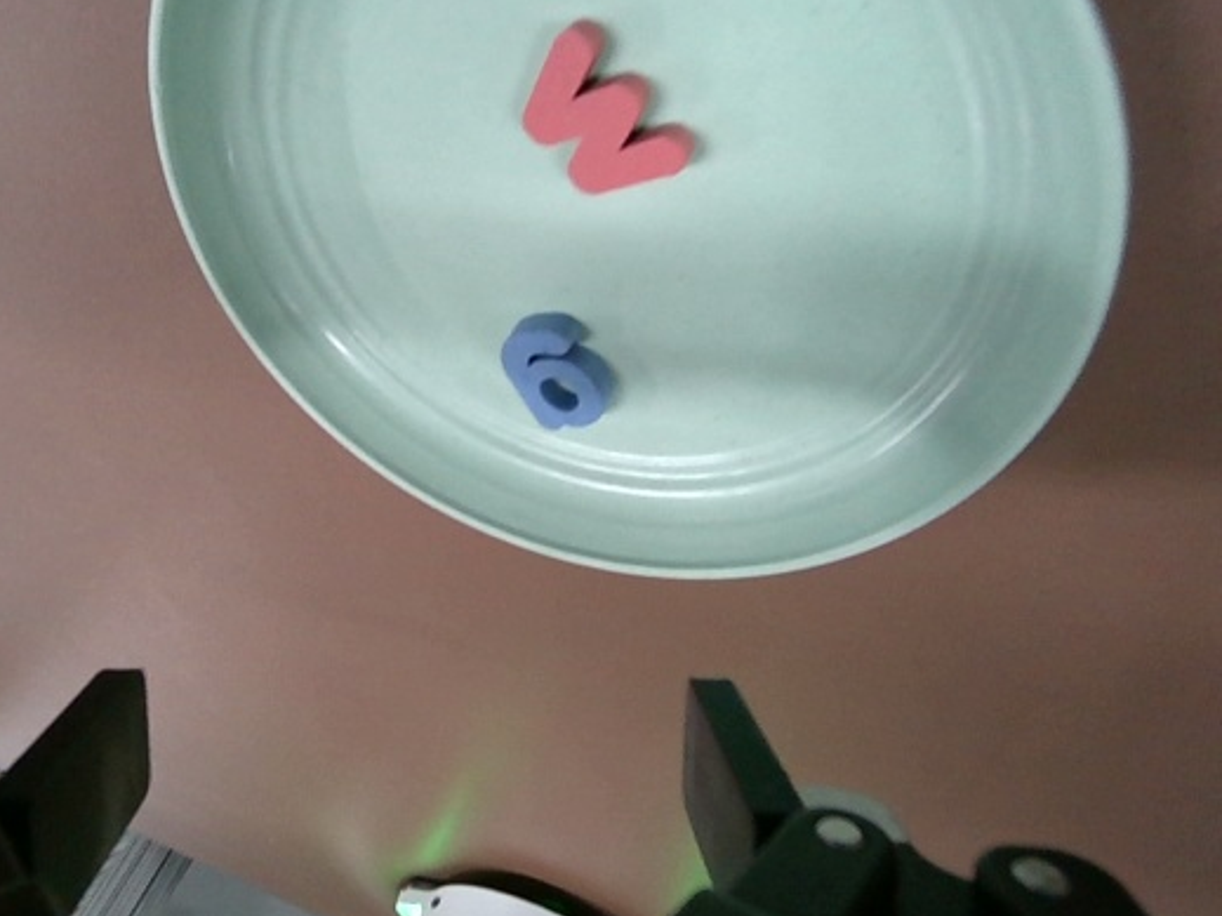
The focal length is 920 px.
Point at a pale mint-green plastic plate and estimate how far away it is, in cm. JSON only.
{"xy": [841, 314], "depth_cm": 19.8}
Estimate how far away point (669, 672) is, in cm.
31.6
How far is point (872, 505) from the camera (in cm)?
20.5
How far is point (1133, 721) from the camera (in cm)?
24.5
